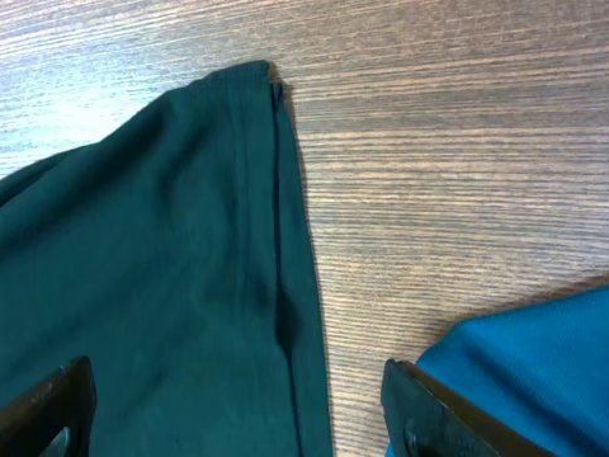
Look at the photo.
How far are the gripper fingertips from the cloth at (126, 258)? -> 13.7cm
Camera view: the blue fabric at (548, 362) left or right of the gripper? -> right
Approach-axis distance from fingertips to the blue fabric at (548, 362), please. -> 4.1cm
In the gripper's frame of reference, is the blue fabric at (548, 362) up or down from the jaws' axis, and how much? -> down by 3.3cm
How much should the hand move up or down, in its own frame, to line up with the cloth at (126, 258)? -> down by 3.3cm
